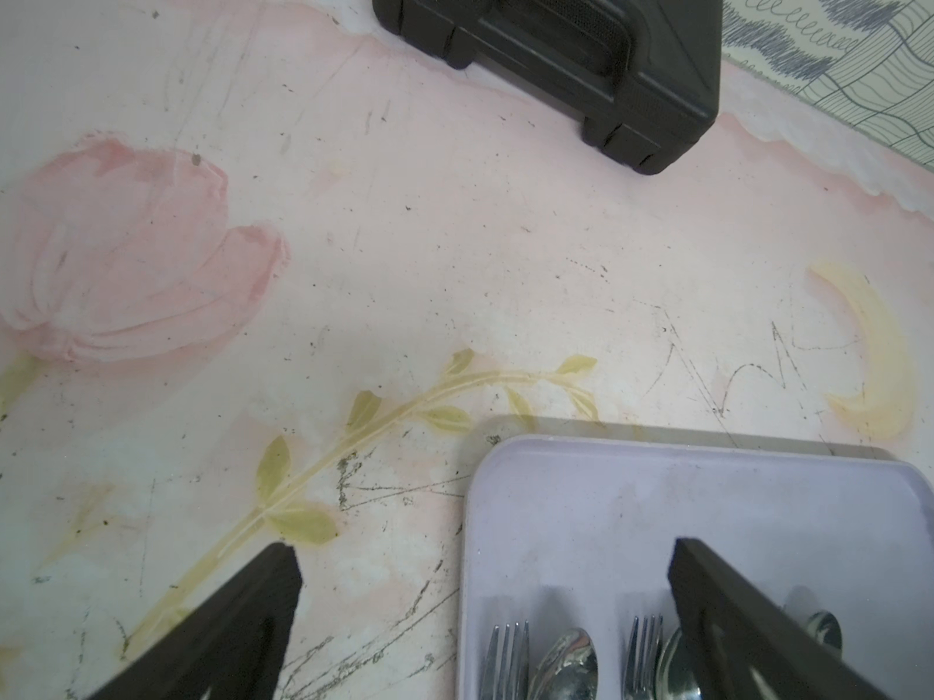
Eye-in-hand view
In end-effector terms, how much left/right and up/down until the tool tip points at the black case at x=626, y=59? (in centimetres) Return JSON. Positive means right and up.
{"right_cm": 8.9, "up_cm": 12.5}
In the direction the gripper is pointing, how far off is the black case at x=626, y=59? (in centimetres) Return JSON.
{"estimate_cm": 23.6}
